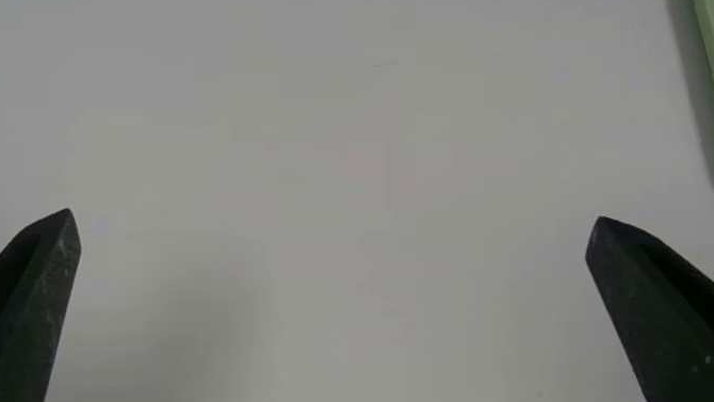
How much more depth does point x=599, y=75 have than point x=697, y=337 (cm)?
24.6 centimeters.

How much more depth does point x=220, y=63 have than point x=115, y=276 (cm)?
4.8 centimeters.

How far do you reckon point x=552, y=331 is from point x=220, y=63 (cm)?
19.0 centimeters.

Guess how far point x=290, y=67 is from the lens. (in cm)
32.8 centimeters.

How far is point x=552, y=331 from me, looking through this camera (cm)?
28.6 centimeters.

